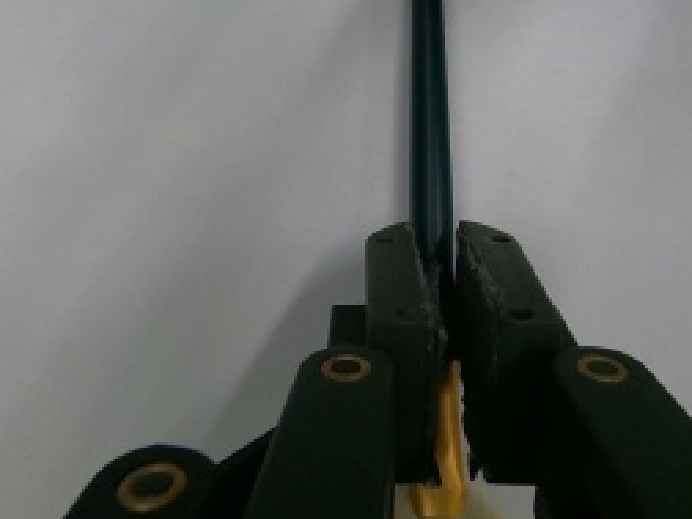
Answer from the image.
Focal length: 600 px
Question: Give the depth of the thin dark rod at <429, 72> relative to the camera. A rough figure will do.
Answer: Roughly 12 centimetres.

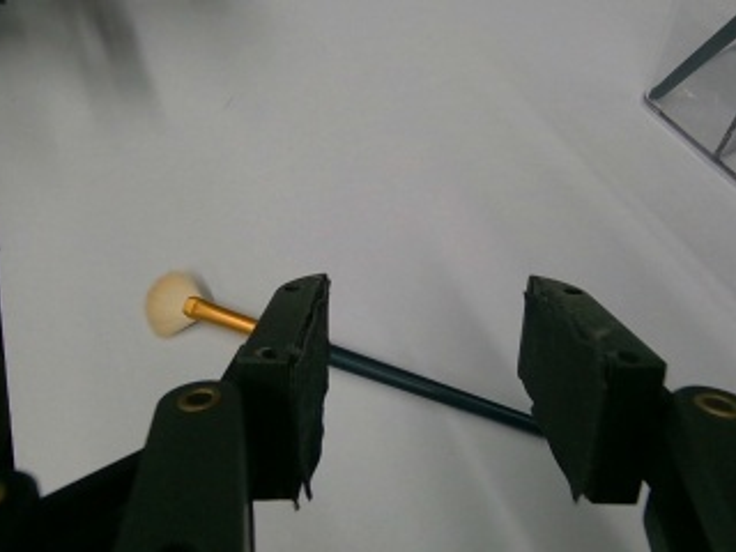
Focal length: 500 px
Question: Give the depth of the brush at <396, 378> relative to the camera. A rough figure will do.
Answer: Roughly 17 centimetres.

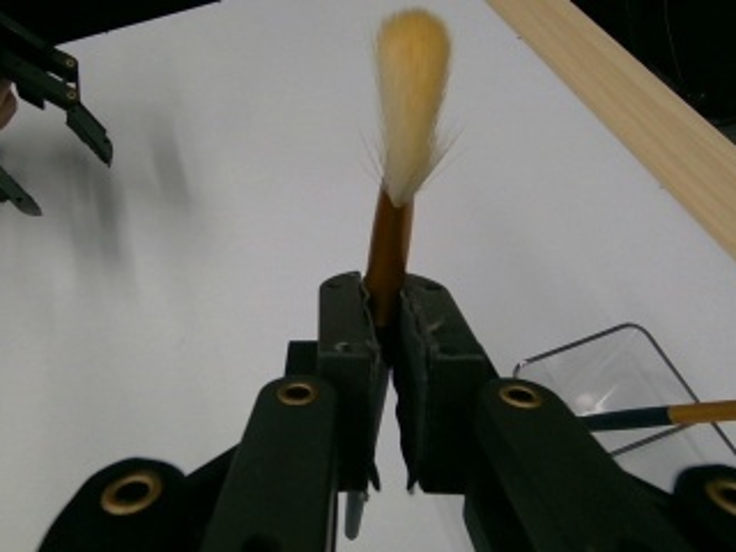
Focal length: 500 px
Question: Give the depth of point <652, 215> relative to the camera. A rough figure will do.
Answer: Roughly 37 centimetres.

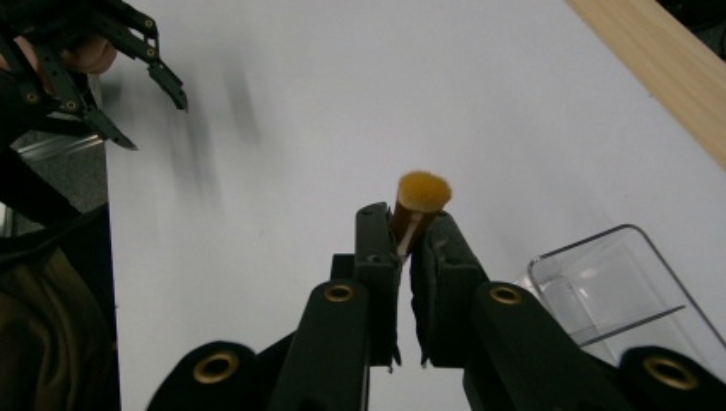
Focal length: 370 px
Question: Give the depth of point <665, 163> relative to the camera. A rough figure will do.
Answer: Roughly 30 centimetres.

